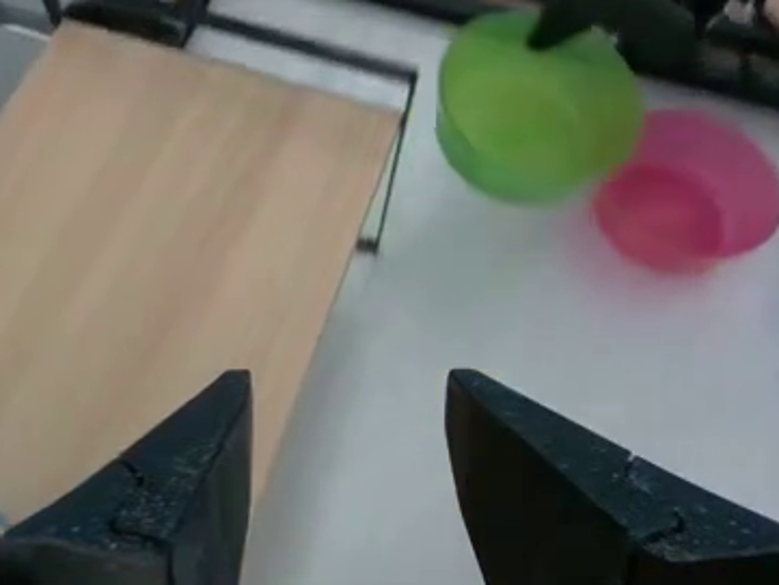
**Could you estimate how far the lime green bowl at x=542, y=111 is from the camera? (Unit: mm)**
422 mm from the camera.

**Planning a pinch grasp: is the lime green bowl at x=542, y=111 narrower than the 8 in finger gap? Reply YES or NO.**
YES

